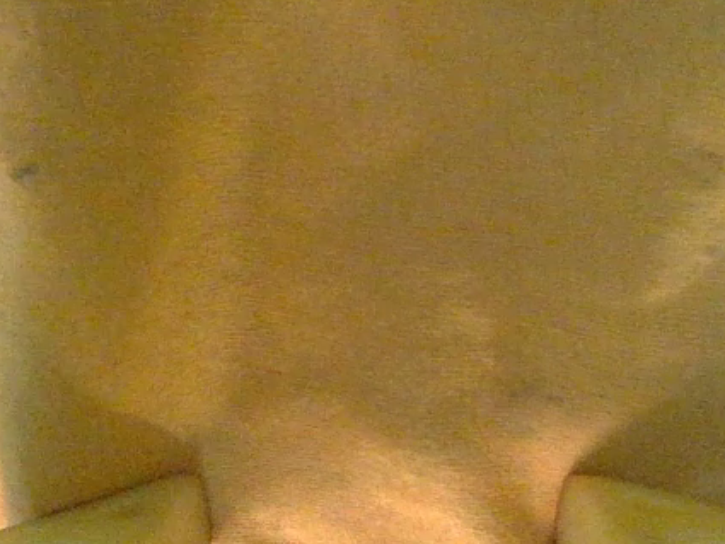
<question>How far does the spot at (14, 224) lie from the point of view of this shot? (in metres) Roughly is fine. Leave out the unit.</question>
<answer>0.07</answer>
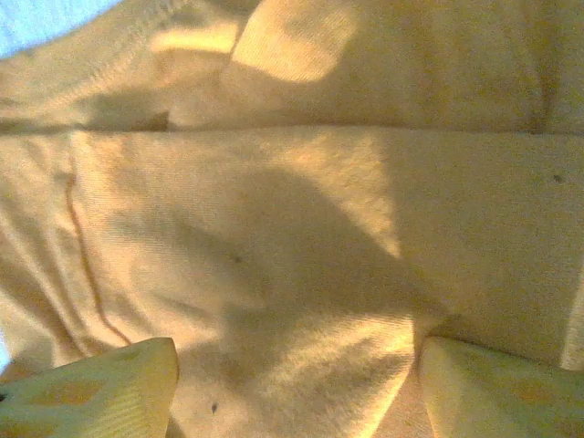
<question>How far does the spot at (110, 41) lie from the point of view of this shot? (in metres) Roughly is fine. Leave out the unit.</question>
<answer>0.13</answer>
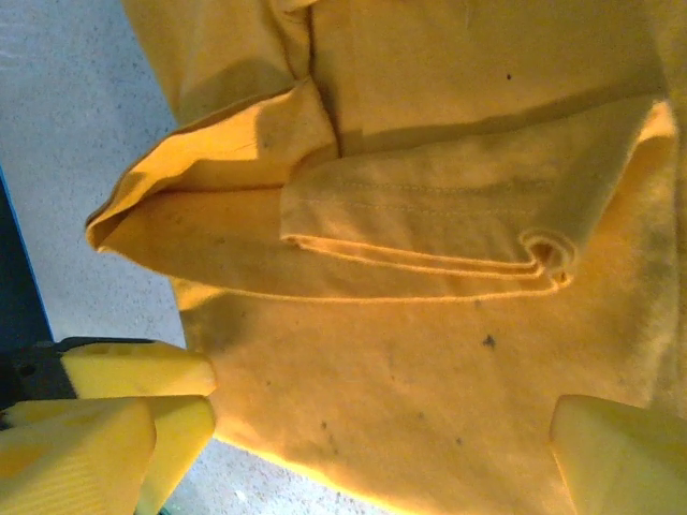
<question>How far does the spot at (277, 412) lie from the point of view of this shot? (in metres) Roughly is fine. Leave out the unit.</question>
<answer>0.20</answer>
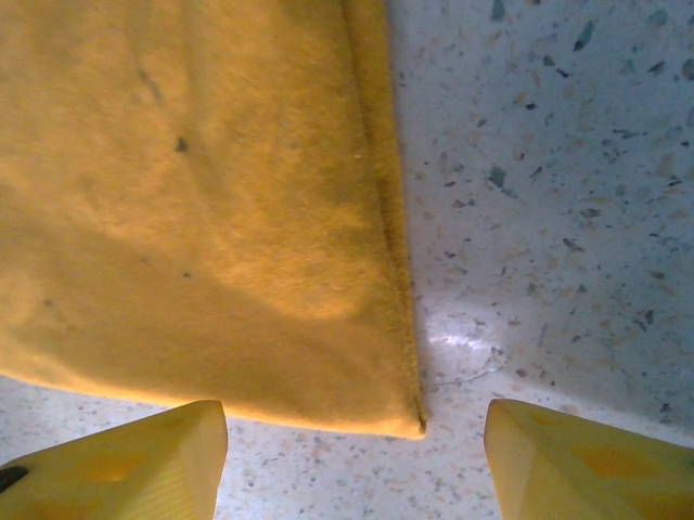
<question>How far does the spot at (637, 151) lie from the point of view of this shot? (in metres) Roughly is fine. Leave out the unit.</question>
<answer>0.08</answer>
